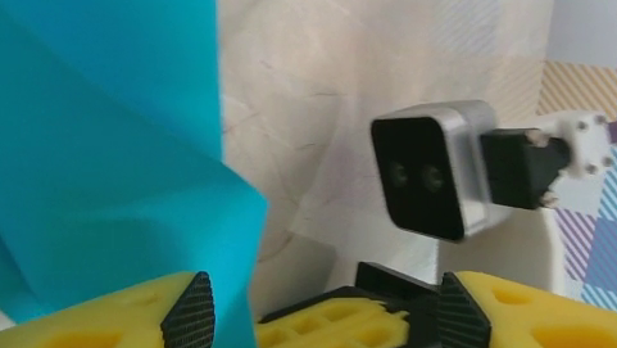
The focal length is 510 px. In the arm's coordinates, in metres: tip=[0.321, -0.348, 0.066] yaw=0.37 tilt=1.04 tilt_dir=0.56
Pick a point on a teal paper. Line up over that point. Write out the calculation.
Teal paper: pixel (81, 185)
Spot straight below the gripper: (175, 240)
Error right in the image ~ -0.016 m
Error up in the image ~ 0.019 m
Image right, in the arm's axes = (cos(yaw), sin(yaw)) = (cos(0.37), sin(0.37)) = (0.932, 0.362)
Image up, in the arm's axes = (-sin(yaw), cos(yaw)) = (-0.362, 0.932)
Move = error right * image right + error up * image up = -0.016 * (0.932, 0.362) + 0.019 * (-0.362, 0.932) = (-0.022, 0.012) m
New position = tip + move = (0.321, -0.348) + (-0.022, 0.012) = (0.299, -0.336) m
Length of the move = sqrt((-0.022)**2 + 0.012**2) = 0.025 m
Lined up already (within 0.02 m)? 0.025 >= 0.02, so no
